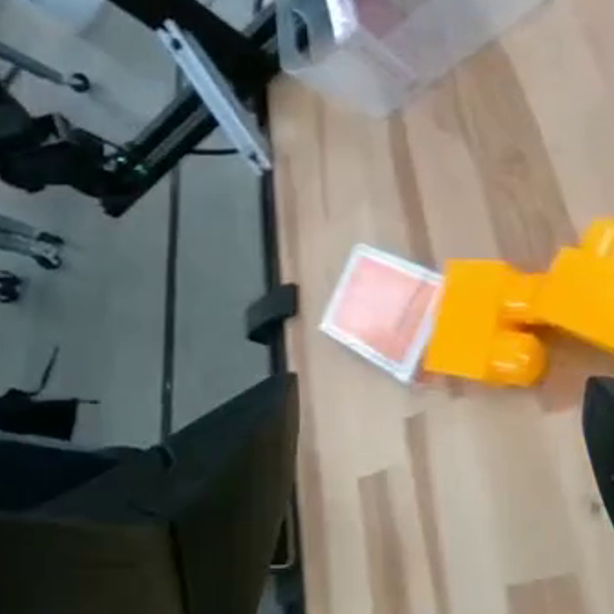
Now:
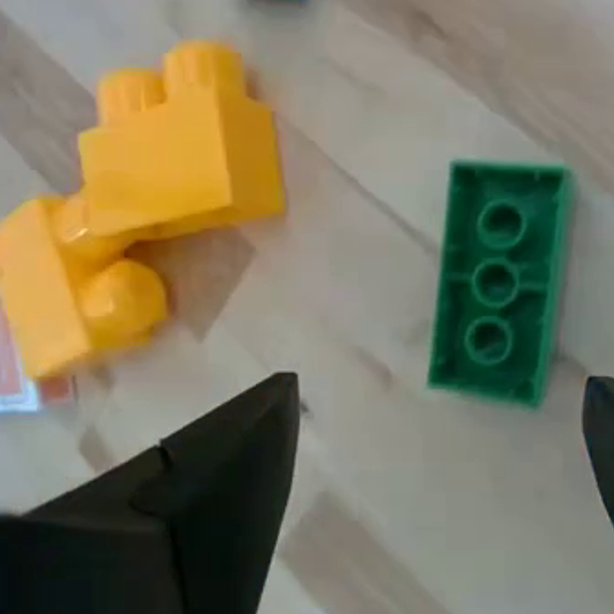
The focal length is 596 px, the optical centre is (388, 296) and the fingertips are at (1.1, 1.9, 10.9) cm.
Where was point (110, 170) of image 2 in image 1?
[570, 283]
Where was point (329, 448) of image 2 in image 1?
[599, 541]
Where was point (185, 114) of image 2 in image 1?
out of view
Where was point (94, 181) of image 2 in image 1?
[553, 282]
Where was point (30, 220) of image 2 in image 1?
[491, 275]
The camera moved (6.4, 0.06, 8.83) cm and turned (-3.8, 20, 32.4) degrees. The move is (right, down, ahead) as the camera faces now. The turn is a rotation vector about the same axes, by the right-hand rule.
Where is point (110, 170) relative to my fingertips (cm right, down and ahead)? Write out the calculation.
Same point in image 1: (570, 283)
Lens distortion: small
Corrected for the turn = (570, 283) rotated by (3.8, -20, -32.4) degrees = (323, 210)
Disparity in x = 323 - 110 = 213 px
Pixels from centre = 323 - 388 = -65 px
Depth = (focal length × move right - pixels from centre × move ahead) / disparity = (596 × 6.4 - (-65) × 8.83) / 213 = (3814.4 - (-573.95)) / 213 = 4388.35 / 213 = 20.6 cm
Right of the camera = (x - centre x) × depth / focal length = (110 - 388) × 20.6 / 596 = -9.6 cm
Down from the camera = (y - centre y) × depth / focal length = (170 - 296) × 20.6 / 596 = -4.4 cm
Offset = (right, down, depth) - fingertips = (-9.6, -4.4, 20.6) - (1.1, 1.9, 10.9) = (-10.7, -6.3, 9.7) cm
Between the fingers? no
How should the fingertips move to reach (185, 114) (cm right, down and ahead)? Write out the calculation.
Same point in image 1: out of view, so can't triangulate
Depth by eye ≈ 19.1 cm
Right of the camera = (x - centre x) × depth / focal length = (185 - 388) × 19.1 / 596 = -6.5 cm
Down from the camera = (y - centre y) × depth / focal length = (114 - 296) × 19.1 / 596 = -5.8 cm
Offset = (right, down, depth) - fingertips = (-6.5, -5.8, 19.1) - (1.1, 1.9, 10.9) = (-7.6, -7.7, 8.2) cm
Between the fingers? no
